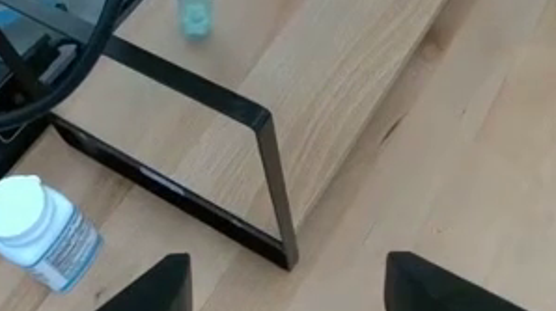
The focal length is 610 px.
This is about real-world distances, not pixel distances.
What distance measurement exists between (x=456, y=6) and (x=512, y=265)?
216 millimetres

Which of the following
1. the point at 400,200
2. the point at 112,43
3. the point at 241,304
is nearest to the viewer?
the point at 112,43

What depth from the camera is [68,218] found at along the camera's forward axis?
0.361 m

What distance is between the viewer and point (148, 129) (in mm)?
401

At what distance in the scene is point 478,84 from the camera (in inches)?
17.74

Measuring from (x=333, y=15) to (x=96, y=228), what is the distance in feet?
0.746

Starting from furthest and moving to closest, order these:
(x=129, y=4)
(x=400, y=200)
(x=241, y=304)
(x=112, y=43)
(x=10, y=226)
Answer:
(x=129, y=4) → (x=400, y=200) → (x=241, y=304) → (x=10, y=226) → (x=112, y=43)

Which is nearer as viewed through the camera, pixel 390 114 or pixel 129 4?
pixel 390 114

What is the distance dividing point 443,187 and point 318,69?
0.116 meters

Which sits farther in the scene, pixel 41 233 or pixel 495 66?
pixel 495 66

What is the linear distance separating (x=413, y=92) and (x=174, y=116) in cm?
17.8

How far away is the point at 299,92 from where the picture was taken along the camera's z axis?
406 mm

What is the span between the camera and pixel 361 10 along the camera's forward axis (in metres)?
0.437

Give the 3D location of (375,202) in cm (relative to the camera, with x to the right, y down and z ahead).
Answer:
(6.6, 3.2, 41.1)

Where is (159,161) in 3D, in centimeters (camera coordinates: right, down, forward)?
(-7.8, 0.4, 38.9)

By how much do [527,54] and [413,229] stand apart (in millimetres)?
169

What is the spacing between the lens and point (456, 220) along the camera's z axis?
39.9 centimetres

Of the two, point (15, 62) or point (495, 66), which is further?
point (495, 66)

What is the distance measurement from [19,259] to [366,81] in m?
0.248

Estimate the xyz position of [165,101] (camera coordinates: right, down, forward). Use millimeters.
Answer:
(-79, -37, 412)

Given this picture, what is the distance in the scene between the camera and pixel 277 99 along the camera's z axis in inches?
15.94

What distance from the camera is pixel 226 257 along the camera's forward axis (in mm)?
400

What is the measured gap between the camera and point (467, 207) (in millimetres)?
403
